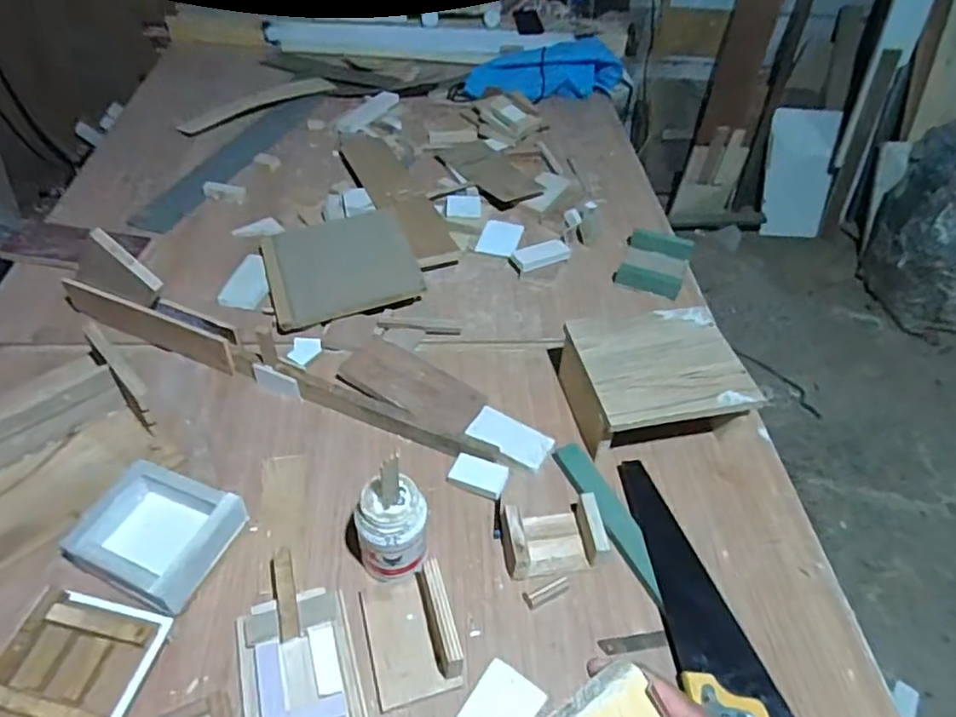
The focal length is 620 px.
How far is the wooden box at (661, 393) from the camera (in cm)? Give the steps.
Endpoints: (564, 397), (736, 354)
Actual size ≈ 25.9 cm
Size in pixels = sqrt((736 - 564)^2 + (397 - 354)^2) = 177 px
Depth = focal length * actual size / size in pixels = 620 * 25.9 / 177 = 90.7 cm
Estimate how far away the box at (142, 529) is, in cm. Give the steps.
Endpoints: (193, 479), (114, 586)
Actual size ≈ 15.6 cm
Size in pixels = sqrt((193 - 114)^2 + (586 - 479)^2) = 133 px
Depth = focal length * actual size / size in pixels = 620 * 15.6 / 133 = 72.7 cm
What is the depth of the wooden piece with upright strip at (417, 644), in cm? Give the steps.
Endpoints: (394, 582), (425, 699)
Actual size ≈ 13.1 cm
Size in pixels = sqrt((425 - 394)^2 + (699 - 582)^2) = 121 px
Depth = focal length * actual size / size in pixels = 620 * 13.1 / 121 = 67.1 cm
